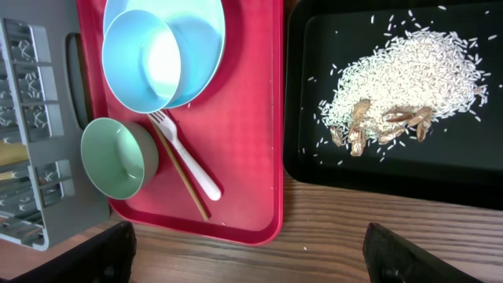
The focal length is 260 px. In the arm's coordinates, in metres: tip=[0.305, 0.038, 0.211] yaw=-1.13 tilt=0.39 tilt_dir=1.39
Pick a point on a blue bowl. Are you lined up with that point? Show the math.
Blue bowl: pixel (140, 52)
Going straight down, the gripper lands at: (309, 135)
Gap right in the image: about -0.236 m
Gap up in the image: about 0.102 m
Image right, in the arm's axes = (cos(yaw), sin(yaw)) = (cos(-1.13), sin(-1.13)) = (0.427, -0.904)
Image up, in the arm's axes = (-sin(yaw), cos(yaw)) = (0.904, 0.427)
Move = gap right * image right + gap up * image up = -0.236 * (0.427, -0.904) + 0.102 * (0.904, 0.427) = (-0.009, 0.257) m
Goal = tip + move = (0.305, 0.038) + (-0.009, 0.257) = (0.296, 0.295) m
Length of the move = sqrt((-0.009)^2 + 0.257^2) = 0.257 m
Lined up (within 0.02 m)? 0.257 >= 0.02, so no
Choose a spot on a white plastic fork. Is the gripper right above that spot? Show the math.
White plastic fork: pixel (159, 118)
Going straight down, the gripper lands at: (309, 135)
Gap right in the image: about -0.209 m
Gap up in the image: about 0.011 m
Image right, in the arm's axes = (cos(yaw), sin(yaw)) = (cos(-1.13), sin(-1.13)) = (0.427, -0.904)
Image up, in the arm's axes = (-sin(yaw), cos(yaw)) = (0.904, 0.427)
Move = gap right * image right + gap up * image up = -0.209 * (0.427, -0.904) + 0.011 * (0.904, 0.427) = (-0.079, 0.194) m
Goal = tip + move = (0.305, 0.038) + (-0.079, 0.194) = (0.226, 0.232) m
Length of the move = sqrt((-0.079)^2 + 0.194^2) = 0.209 m
Lined up (within 0.02 m)? 0.209 >= 0.02, so no
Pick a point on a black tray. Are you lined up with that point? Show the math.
Black tray: pixel (446, 169)
Going straight down, the gripper lands at: (309, 135)
Gap right in the image: about 0.139 m
Gap up in the image: about -0.027 m
Image right, in the arm's axes = (cos(yaw), sin(yaw)) = (cos(-1.13), sin(-1.13)) = (0.427, -0.904)
Image up, in the arm's axes = (-sin(yaw), cos(yaw)) = (0.904, 0.427)
Move = gap right * image right + gap up * image up = 0.139 * (0.427, -0.904) + (-0.027) * (0.904, 0.427) = (0.035, -0.137) m
Goal = tip + move = (0.305, 0.038) + (0.035, -0.137) = (0.340, -0.099) m
Length of the move = sqrt(0.035^2 + (-0.137)^2) = 0.141 m
Lined up (within 0.02 m)? 0.141 >= 0.02, so no
